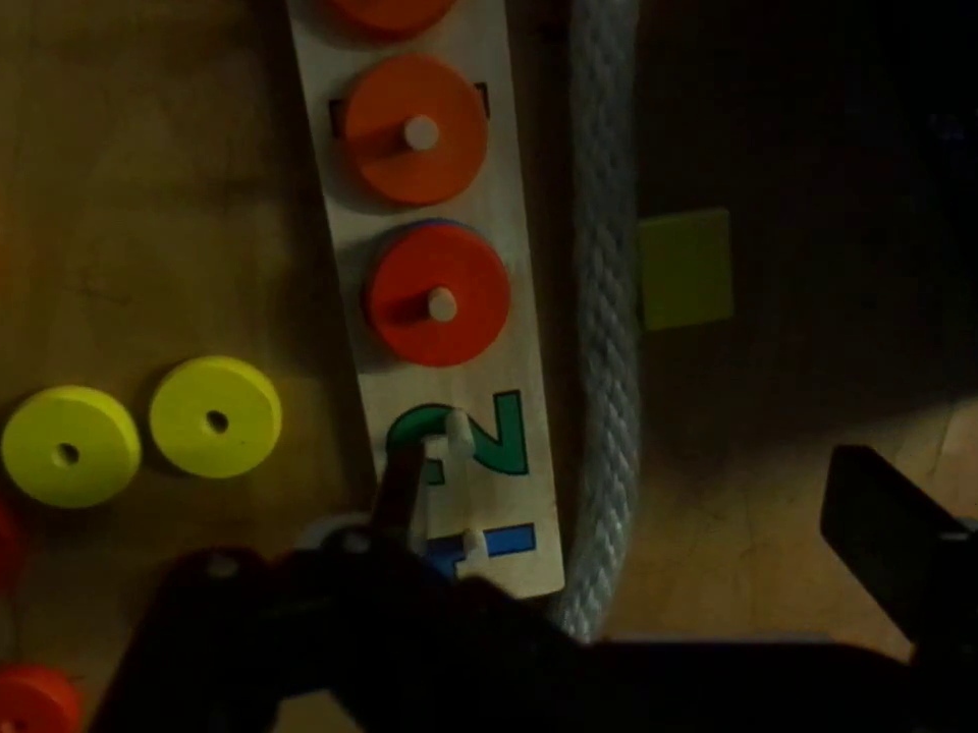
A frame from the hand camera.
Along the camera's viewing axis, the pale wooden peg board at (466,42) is 7.3 inches out.
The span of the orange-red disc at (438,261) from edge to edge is 1.4 inches.
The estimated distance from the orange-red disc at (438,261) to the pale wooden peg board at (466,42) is 2.2 inches.
